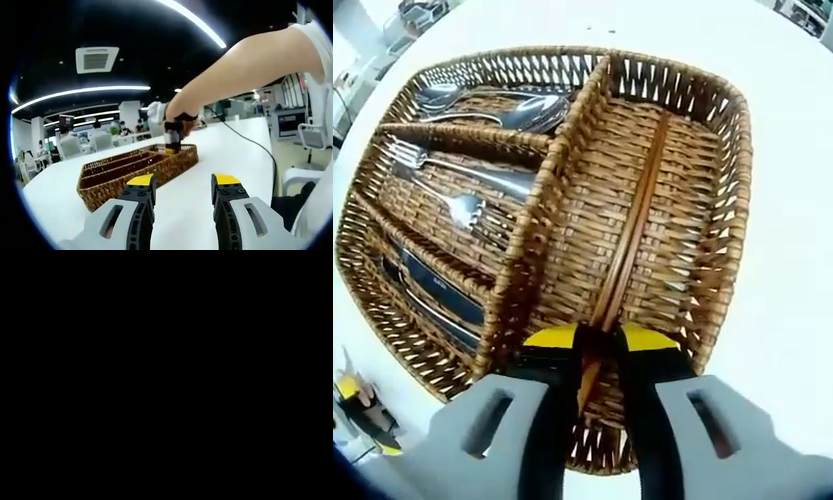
### From the camera, how far is the white table seen at (234, 151)? Answer in a sentence.
The white table seen at (234, 151) sits about 0.340 meters away.

### So which is further, the spot at (173, 218) or the spot at (184, 196)? Tell me briefly.
The spot at (184, 196), by depth.

### depth check: the spot at (176, 189) beyond the spot at (94, 116)?
no

